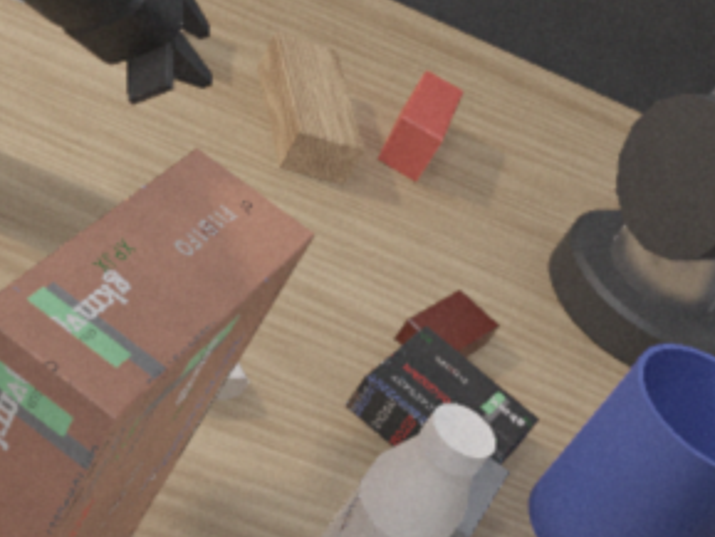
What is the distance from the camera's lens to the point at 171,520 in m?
0.784

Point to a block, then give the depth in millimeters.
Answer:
[453,322], 980 millimeters

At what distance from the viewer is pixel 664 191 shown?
1.026m

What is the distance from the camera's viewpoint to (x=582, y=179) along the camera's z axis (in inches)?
48.01

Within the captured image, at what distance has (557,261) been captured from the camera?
3.576 feet

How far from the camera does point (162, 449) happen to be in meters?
0.650

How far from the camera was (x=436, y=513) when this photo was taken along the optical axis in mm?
721

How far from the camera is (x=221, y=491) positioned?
2.672ft

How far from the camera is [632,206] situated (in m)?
1.046
